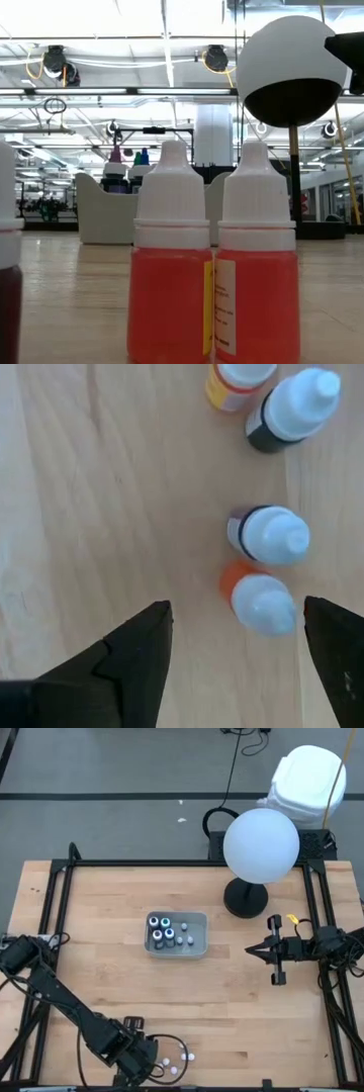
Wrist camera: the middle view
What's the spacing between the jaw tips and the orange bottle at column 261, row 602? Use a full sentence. The distance separating the orange bottle at column 261, row 602 from the fingertips is 0.019m.
